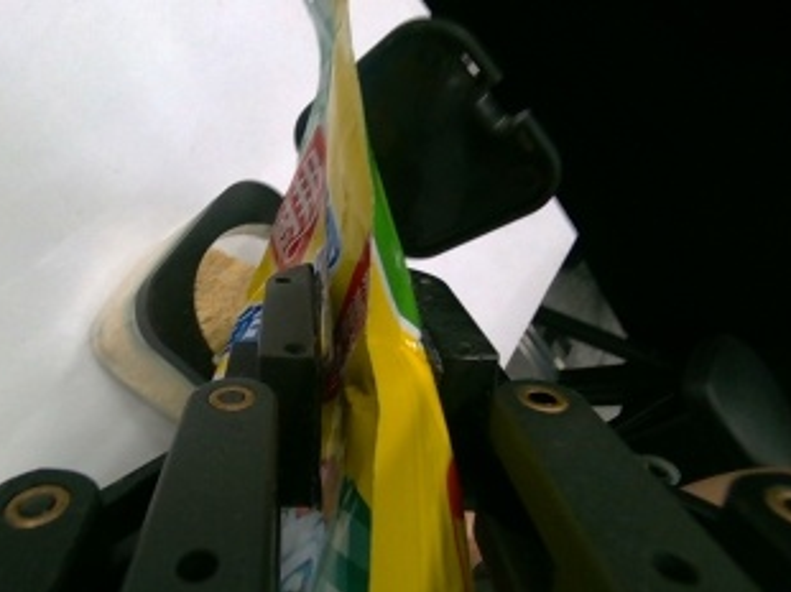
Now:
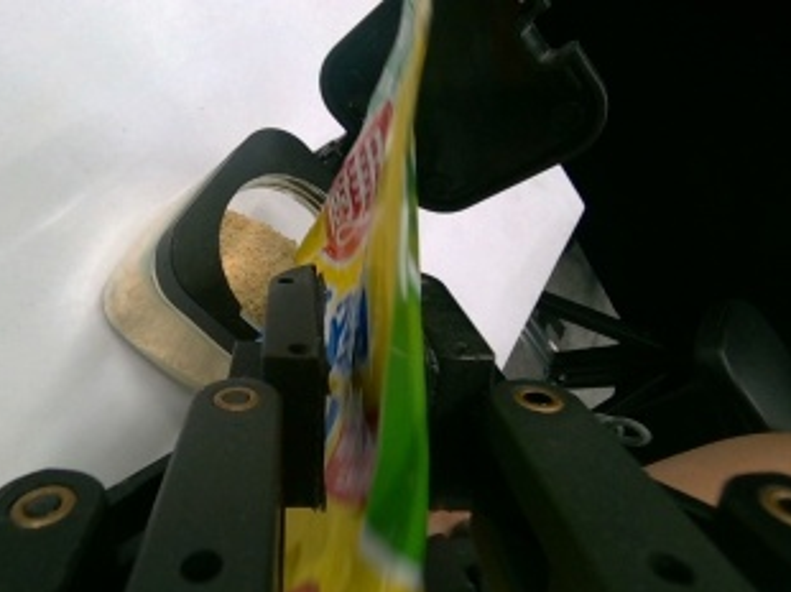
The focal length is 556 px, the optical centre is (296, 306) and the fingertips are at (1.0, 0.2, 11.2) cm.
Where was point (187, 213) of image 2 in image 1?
[169, 259]
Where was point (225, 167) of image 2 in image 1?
[205, 216]
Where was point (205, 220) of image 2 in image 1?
[183, 270]
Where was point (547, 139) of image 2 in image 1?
[508, 197]
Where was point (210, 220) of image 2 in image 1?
[188, 270]
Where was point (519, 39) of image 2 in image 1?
[475, 107]
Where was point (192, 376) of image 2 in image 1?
[174, 410]
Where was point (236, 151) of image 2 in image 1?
[215, 202]
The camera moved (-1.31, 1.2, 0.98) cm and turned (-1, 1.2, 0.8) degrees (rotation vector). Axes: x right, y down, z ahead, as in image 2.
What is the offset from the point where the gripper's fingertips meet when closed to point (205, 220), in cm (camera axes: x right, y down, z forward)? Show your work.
Match in image 1: (183, 270)
Lens distortion: small
Without the rotation = (183, 270) rotated by (1, -1.2, -0.8) degrees = (170, 262)
Disparity in y = 262 - 220 = 42 px
Pixels from centre = 262 - 306 = -44 px
Depth = (focal length * move down - pixels from centre * move ahead) / disparity = (556 * 1.2 - (-44) * 0.98) / 42 = (667.2 - (-43.12)) / 42 = 710.32 / 42 = 16.9 cm
Right of the camera = (x - centre x) * depth / focal length = (205 - 296) * 16.9 / 556 = -2.8 cm
Down from the camera = (y - centre y) * depth / focal length = (220 - 306) * 16.9 / 556 = -2.6 cm
Offset = (right, down, depth) - fingertips = (-2.8, -2.6, 16.9) - (1.0, 0.2, 11.2) = (-3.8, -2.8, 5.7) cm
Would the fingertips close on that exact spot? no
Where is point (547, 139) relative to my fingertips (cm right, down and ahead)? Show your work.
Match in image 1: (508, 197)
Lens distortion: small
Without the rotation = (508, 197) rotated by (1, -1.2, -0.8) degrees = (494, 185)
Disparity in x = 494 - 547 = -53 px
Pixels from centre = 494 - 296 = 198 px
Depth = (focal length * move right - pixels from centre * move ahead) / disparity = (556 * (-1.31) - 198 * 0.98) / (-53) = (-728.36 - 194.04) / (-53) = -922.4 / (-53) = 17.4 cm
Right of the camera = (x - centre x) * depth / focal length = (547 - 296) * 17.4 / 556 = 7.9 cm
Down from the camera = (y - centre y) * depth / focal length = (139 - 306) * 17.4 / 556 = -5.2 cm
Offset = (right, down, depth) - fingertips = (7.9, -5.2, 17.4) - (1.0, 0.2, 11.2) = (6.9, -5.4, 6.2) cm
Would the fingertips close on that exact spot? no
